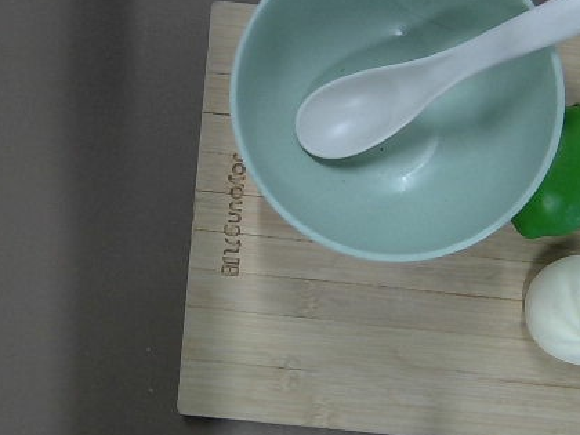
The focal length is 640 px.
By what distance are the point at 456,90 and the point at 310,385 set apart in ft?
0.604

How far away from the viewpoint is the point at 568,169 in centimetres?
30.5

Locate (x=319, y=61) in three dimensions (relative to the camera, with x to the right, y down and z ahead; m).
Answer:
(0.014, -0.074, 0.302)

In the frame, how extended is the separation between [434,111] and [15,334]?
0.919 feet

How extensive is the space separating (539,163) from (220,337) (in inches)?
8.07

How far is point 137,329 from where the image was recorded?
0.389 metres

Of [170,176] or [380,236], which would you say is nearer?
[380,236]

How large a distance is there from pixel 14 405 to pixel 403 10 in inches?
12.67

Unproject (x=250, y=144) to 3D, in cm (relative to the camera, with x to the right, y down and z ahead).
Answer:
(-1.6, -3.0, 26.3)

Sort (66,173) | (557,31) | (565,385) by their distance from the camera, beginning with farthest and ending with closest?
(66,173)
(565,385)
(557,31)

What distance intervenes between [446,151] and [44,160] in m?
0.237

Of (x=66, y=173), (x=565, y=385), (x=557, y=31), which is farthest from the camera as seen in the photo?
(x=66, y=173)

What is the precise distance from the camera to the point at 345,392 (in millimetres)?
367

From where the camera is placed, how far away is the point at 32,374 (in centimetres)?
39.6

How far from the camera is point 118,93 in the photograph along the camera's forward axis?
38.4 centimetres

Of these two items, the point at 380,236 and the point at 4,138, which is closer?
the point at 380,236

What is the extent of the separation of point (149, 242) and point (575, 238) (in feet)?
0.811

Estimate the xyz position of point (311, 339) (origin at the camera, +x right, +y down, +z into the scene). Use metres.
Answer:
(0.012, 0.070, 0.367)

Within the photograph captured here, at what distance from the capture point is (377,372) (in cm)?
36.5

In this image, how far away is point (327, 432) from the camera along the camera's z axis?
0.383 meters

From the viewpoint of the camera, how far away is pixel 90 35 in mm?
384

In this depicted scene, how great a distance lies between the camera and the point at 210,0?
377 millimetres
